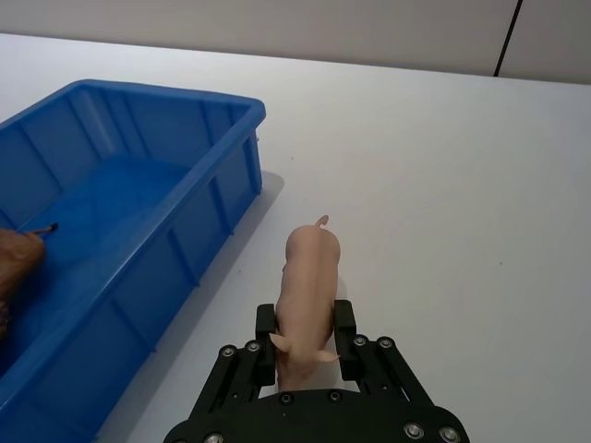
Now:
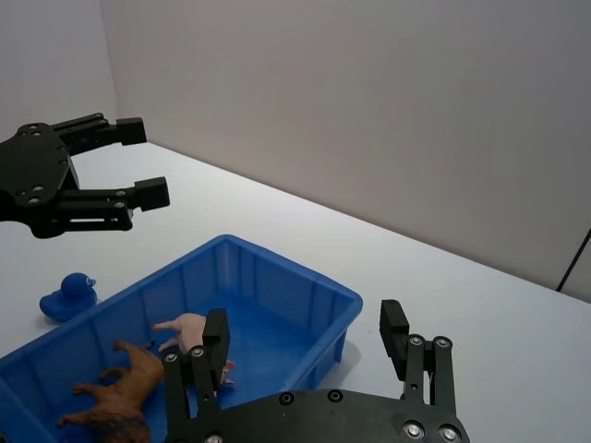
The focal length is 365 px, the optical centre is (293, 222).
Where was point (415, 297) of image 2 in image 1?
[339, 115]
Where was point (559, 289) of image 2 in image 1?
[496, 74]
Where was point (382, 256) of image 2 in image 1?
[297, 85]
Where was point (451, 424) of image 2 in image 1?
on the gripper
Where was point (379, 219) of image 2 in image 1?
[289, 50]
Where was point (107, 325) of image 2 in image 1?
out of view
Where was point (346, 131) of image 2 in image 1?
out of view
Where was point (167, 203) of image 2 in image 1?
out of view
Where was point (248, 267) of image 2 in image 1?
[123, 115]
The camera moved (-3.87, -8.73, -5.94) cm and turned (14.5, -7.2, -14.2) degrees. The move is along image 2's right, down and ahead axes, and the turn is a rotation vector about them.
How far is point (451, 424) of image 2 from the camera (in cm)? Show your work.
Match in image 1: it moves with the camera, so can't triangulate
Depth ≈ 10.2 cm
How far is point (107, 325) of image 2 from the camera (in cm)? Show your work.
Match in image 1: out of view, so can't triangulate
Depth ≈ 30.8 cm
